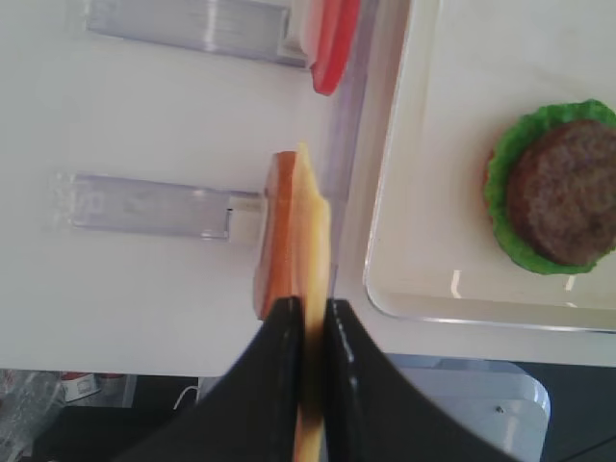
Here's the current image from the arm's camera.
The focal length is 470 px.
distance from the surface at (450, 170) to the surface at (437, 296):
3.6 inches.
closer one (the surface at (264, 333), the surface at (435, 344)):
The surface at (264, 333).
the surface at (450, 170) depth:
13.0 inches.
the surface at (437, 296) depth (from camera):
13.5 inches.
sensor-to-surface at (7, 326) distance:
11.6 inches.
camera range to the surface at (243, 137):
11.9 inches.
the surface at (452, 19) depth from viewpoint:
12.4 inches.
